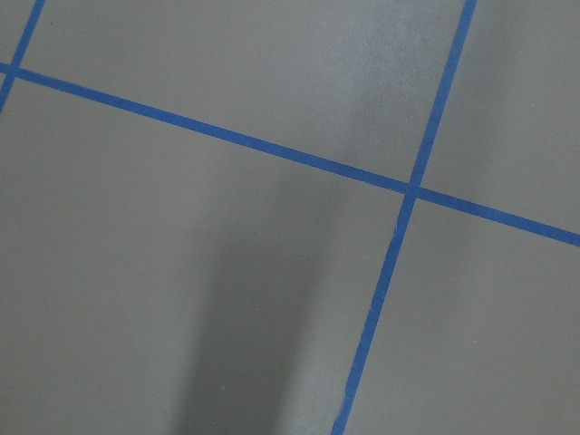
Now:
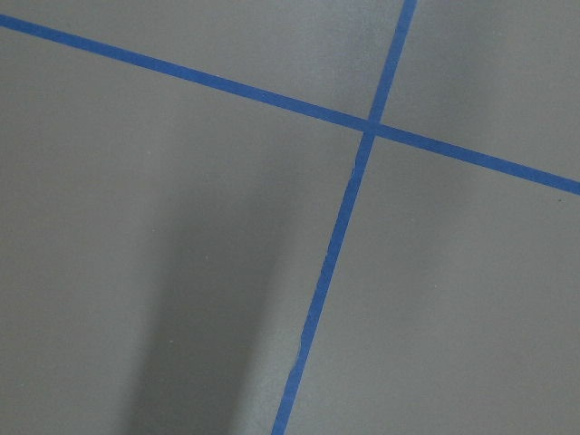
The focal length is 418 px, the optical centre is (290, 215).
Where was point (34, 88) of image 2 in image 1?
[30, 146]
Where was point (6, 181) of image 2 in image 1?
out of view
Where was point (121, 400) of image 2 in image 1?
out of view
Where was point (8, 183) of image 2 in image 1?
[1, 236]
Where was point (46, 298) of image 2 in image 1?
[36, 348]
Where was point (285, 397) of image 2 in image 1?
out of view
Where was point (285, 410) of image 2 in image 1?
out of view
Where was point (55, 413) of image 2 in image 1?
out of view
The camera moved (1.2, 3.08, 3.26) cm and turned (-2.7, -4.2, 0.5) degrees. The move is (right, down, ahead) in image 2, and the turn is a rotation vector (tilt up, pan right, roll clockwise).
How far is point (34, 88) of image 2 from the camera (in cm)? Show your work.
In image 1: (30, 146)
Lens distortion: small
Corrected for the turn = (30, 146) rotated by (2.7, 4.2, -0.5) degrees = (68, 131)
Shift in y = 131 - 88 = 43 px
Pixels from centre = 131 - 215 = -84 px
Depth = (focal length * move down - pixels from centre * move ahead) / shift = (418 * 3.08 - (-84) * 3.26) / 43 = (1287.44 - (-273.84)) / 43 = 1561.28 / 43 = 36.3 cm
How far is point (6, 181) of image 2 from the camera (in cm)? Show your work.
In image 1: out of view, so can't triangulate
Estimated depth ~ 35.8 cm
